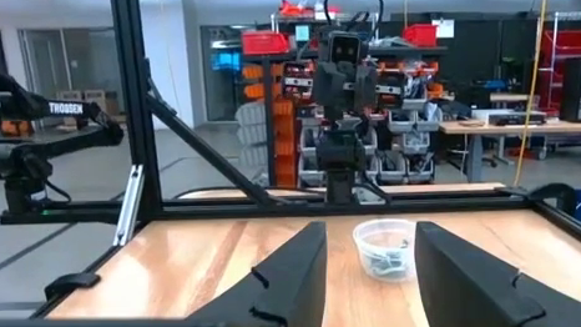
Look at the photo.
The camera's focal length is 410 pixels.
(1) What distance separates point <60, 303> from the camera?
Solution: It's 51.1 cm away.
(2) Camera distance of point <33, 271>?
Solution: Its depth is about 242.3 cm.
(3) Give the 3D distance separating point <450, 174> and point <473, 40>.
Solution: Close to 160.8 cm.
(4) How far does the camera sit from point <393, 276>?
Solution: Its depth is about 50.2 cm.
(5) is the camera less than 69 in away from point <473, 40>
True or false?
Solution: False
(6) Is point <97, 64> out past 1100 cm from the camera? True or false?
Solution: False
